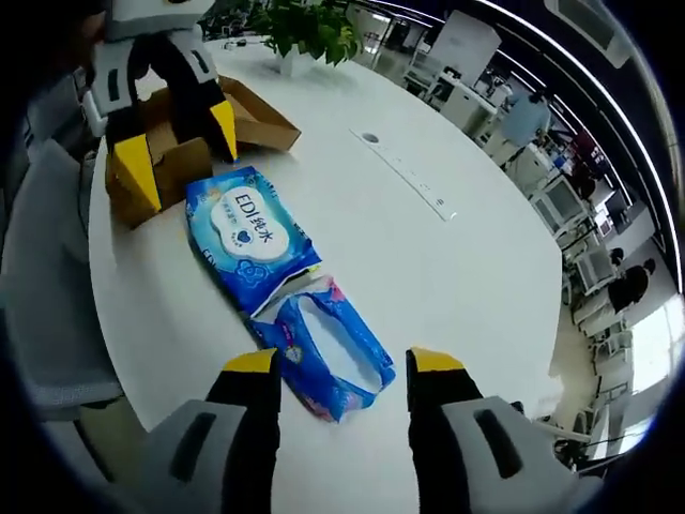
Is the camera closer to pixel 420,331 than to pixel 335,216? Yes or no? yes
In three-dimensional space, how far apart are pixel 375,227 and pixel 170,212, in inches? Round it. Somewhere around 12 inches.
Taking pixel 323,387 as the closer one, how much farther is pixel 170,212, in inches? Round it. I'd say 3 inches.
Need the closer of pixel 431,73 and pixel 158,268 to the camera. Pixel 158,268 is nearer the lens.
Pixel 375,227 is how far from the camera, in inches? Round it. About 13 inches.
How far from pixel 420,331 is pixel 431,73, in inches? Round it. Around 133 inches.
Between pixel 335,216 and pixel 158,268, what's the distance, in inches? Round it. Around 10 inches.
